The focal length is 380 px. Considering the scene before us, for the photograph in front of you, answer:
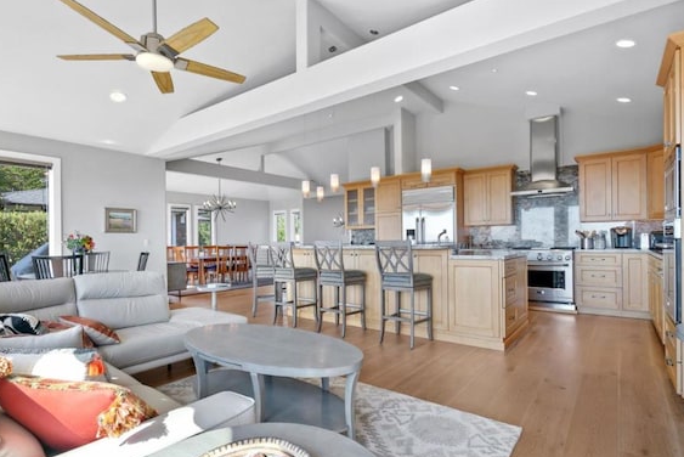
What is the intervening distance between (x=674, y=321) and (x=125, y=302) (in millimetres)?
4105

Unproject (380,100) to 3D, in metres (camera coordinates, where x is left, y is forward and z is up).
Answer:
(-0.67, 6.57, 2.20)

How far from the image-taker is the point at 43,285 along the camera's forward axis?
2.82 meters

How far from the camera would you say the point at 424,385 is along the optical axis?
9.21ft

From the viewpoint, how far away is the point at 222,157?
30.2ft

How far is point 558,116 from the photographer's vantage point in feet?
19.7

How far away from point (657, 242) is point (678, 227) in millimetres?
3304

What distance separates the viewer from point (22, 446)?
103cm

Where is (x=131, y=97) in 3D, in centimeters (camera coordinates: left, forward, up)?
(281, 512, 174)

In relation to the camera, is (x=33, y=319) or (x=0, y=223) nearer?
(x=33, y=319)

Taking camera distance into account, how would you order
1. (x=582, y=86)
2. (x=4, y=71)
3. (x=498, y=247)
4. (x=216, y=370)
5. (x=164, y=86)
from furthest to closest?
1. (x=498, y=247)
2. (x=582, y=86)
3. (x=4, y=71)
4. (x=164, y=86)
5. (x=216, y=370)

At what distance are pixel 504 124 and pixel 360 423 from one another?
19.4ft

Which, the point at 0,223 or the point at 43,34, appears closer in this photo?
the point at 43,34

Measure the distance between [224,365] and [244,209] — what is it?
1135 centimetres

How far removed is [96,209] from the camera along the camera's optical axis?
5931 mm

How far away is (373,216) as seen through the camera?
25.0ft

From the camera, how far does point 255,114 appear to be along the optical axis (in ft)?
15.1

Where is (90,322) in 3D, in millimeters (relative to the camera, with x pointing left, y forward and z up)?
(1726, 2595, -648)

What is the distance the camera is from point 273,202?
13632 millimetres

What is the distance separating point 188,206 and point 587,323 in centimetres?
1065

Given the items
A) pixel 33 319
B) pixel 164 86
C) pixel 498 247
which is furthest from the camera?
pixel 498 247

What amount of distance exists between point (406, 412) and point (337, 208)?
9.22 m
